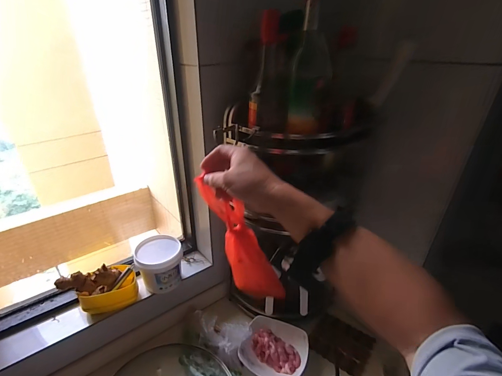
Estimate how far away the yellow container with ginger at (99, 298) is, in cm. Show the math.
Endpoints: (60, 290), (136, 273)
True span ≈ 20.2 cm
Span in pixels = √((136 - 60)² + (290 - 273)²) = 78 px
Focal length ≈ 290 px
Depth = focal length × true span / span in pixels = 290 × 20.2 / 78 = 75.1 cm
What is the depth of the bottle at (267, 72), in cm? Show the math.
Endpoints: (265, 10), (263, 129)
True span ≈ 24.4 cm
Span in pixels = √((265 - 263)² + (129 - 10)²) = 119 px
Depth = focal length × true span / span in pixels = 290 × 24.4 / 119 = 59.5 cm
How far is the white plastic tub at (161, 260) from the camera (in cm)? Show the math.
Endpoints: (158, 234), (158, 294)
True span ≈ 16.9 cm
Span in pixels = 294 - 234 = 60 px
Depth = focal length × true span / span in pixels = 290 × 16.9 / 60 = 81.7 cm
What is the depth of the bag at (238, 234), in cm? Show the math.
Endpoints: (203, 175), (264, 298)
True span ≈ 24.2 cm
Span in pixels = √((264 - 203)² + (298 - 175)²) = 137 px
Depth = focal length × true span / span in pixels = 290 × 24.2 / 137 = 51.2 cm
